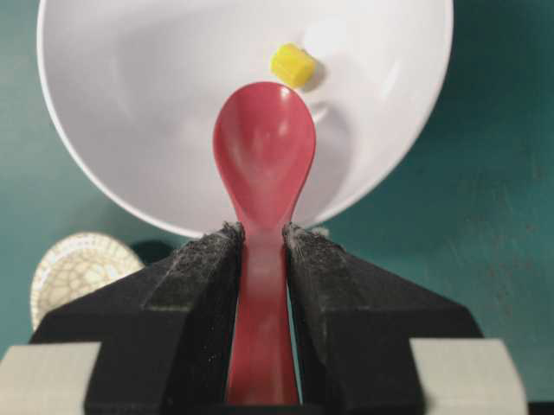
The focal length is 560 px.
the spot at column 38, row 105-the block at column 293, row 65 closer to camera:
block at column 293, row 65
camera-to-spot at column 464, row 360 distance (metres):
0.074
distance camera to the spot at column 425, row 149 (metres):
0.254
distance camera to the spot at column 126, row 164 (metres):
0.225
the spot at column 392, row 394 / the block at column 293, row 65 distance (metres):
0.187
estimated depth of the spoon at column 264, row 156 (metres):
0.199
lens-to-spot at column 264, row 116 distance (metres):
0.212
